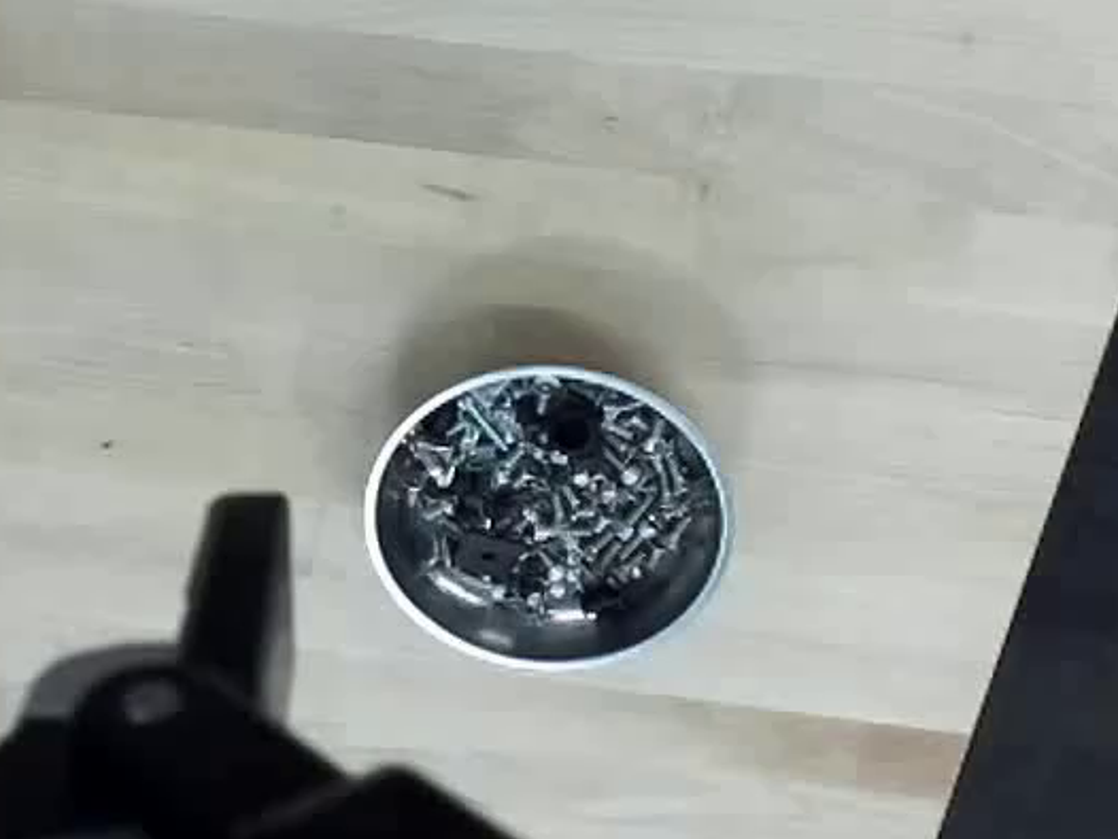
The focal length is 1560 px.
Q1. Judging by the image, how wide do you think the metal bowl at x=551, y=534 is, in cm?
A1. Somewhere near 14.8cm.

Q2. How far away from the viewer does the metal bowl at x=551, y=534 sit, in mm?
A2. Estimated at 649mm.

